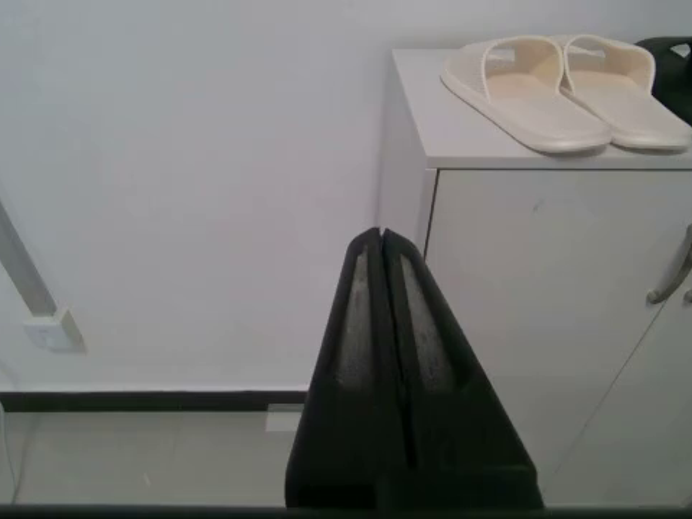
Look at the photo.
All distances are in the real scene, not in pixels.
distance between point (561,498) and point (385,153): 550 millimetres
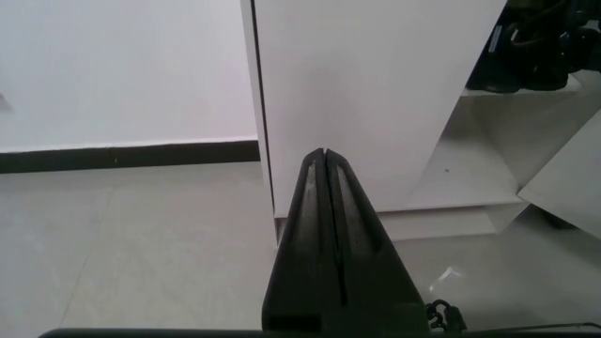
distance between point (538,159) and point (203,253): 557 millimetres
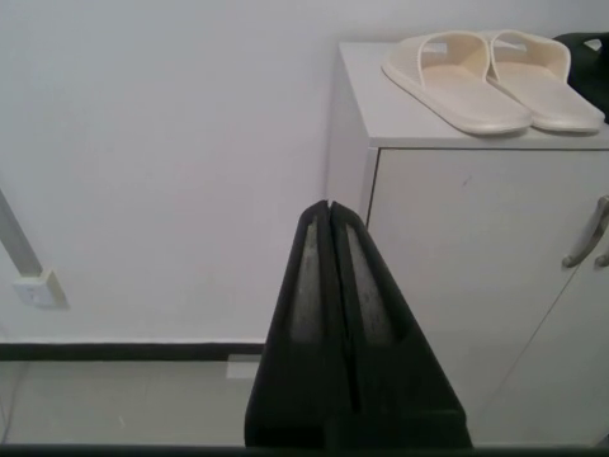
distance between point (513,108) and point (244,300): 563 millimetres
